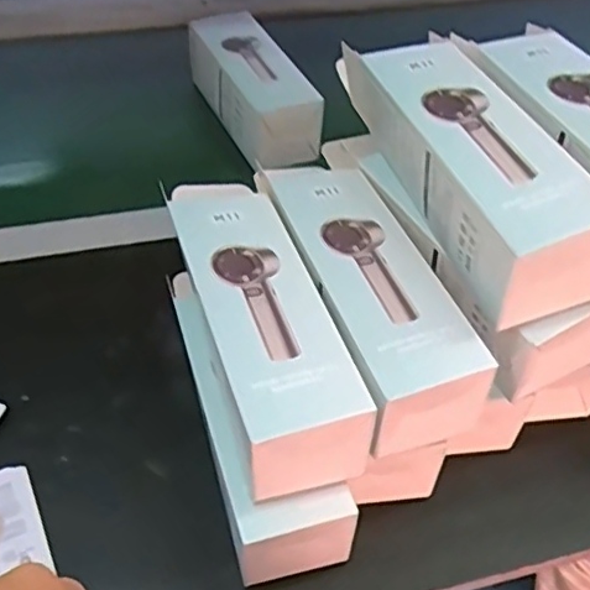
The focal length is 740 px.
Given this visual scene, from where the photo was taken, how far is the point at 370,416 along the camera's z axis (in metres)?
0.331

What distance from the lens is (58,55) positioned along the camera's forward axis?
2.444 ft

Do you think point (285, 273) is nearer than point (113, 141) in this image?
Yes

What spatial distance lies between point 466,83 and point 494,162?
0.067m

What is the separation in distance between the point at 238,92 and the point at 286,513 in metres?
0.425

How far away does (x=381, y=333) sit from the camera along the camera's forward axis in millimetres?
359

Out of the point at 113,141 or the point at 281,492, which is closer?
the point at 281,492

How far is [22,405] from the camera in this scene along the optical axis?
461 mm

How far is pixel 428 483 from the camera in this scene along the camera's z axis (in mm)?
419

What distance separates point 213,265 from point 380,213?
0.340 feet

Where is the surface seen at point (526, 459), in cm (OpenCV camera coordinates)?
(14.7, 10.4, 46.2)

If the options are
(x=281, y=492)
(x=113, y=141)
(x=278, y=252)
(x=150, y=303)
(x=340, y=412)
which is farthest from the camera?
(x=113, y=141)

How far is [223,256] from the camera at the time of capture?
1.266 ft

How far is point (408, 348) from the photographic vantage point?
1.160ft

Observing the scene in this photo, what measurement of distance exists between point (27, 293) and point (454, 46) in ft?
1.094

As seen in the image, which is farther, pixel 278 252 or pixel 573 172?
pixel 278 252

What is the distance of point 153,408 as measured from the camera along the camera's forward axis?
0.462 meters

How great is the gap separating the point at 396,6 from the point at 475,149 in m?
0.614

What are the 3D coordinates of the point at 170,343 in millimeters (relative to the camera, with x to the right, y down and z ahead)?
(-83, 32, 488)

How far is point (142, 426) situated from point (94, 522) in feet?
0.219

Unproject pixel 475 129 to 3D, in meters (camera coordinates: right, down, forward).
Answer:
(0.091, -0.083, 0.378)

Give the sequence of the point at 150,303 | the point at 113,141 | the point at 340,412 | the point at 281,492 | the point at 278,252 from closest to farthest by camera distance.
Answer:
the point at 340,412, the point at 281,492, the point at 278,252, the point at 150,303, the point at 113,141

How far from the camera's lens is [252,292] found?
372mm
